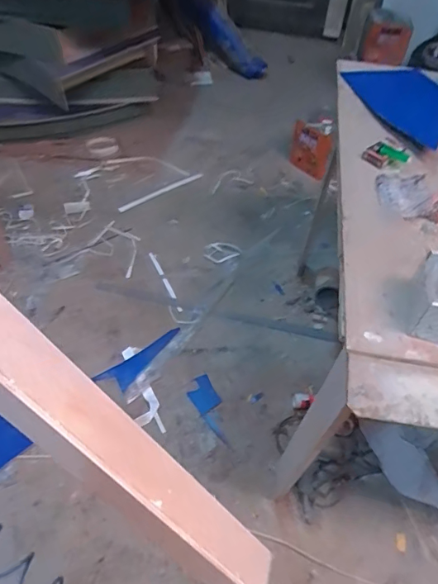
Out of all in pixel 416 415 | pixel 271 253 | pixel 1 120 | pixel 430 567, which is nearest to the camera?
pixel 416 415

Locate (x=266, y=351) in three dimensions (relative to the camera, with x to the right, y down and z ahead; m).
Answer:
(0.178, 0.223, 1.702)

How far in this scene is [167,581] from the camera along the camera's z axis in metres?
1.23

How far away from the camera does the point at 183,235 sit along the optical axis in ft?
6.82

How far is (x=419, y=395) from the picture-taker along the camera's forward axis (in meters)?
0.71

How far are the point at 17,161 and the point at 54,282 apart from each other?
2.768ft

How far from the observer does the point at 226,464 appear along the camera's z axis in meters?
1.43

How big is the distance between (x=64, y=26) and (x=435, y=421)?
212.9 cm

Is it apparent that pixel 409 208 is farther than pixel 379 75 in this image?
No

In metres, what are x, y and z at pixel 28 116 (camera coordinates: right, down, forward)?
(-0.902, -0.827, 2.298)

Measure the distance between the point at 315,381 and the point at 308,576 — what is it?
60.2 centimetres

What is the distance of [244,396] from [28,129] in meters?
1.72

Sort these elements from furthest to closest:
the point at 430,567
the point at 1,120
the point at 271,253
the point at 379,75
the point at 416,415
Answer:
the point at 1,120 > the point at 271,253 > the point at 379,75 > the point at 430,567 > the point at 416,415

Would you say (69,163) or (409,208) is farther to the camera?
(69,163)

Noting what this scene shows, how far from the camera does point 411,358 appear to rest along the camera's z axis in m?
0.73

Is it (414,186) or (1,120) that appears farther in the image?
(1,120)

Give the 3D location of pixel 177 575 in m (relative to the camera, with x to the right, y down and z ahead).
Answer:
(-0.112, 0.776, 1.236)

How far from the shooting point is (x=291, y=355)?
168.3 cm

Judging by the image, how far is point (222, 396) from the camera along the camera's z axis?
159.0 cm

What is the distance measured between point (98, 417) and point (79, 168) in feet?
6.92

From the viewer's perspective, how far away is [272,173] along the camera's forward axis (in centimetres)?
228.6

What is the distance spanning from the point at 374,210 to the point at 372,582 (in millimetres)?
990

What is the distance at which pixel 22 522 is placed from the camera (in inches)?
51.33
